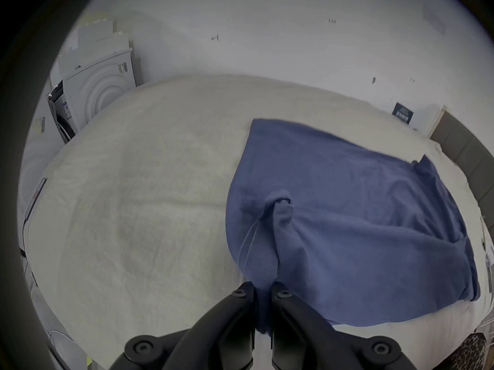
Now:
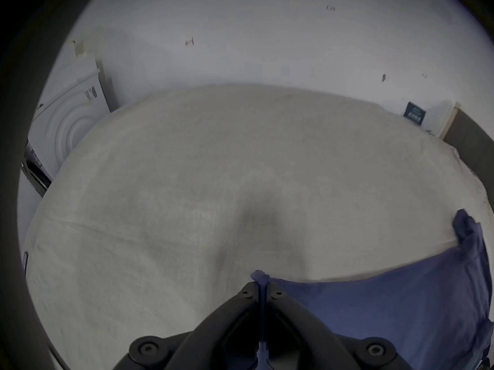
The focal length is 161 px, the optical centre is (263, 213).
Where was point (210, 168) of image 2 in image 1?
[235, 110]
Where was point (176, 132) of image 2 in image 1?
[209, 95]
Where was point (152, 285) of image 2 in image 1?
[194, 147]
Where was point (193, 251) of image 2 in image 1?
[224, 135]
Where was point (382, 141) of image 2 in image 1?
[357, 117]
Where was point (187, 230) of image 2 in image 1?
[221, 128]
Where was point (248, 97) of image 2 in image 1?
[260, 84]
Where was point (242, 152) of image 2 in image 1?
[255, 106]
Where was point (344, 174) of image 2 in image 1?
[318, 121]
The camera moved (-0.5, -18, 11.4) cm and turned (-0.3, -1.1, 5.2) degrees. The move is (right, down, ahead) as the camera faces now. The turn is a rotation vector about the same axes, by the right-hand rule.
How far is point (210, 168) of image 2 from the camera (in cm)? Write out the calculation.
Match in image 1: (235, 110)
Lens distortion: too large to triangulate
Depth by eye ≈ 22.4 cm
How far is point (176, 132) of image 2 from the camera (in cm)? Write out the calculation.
Match in image 1: (209, 95)
Lens distortion: too large to triangulate
Depth by eye ≈ 29.1 cm
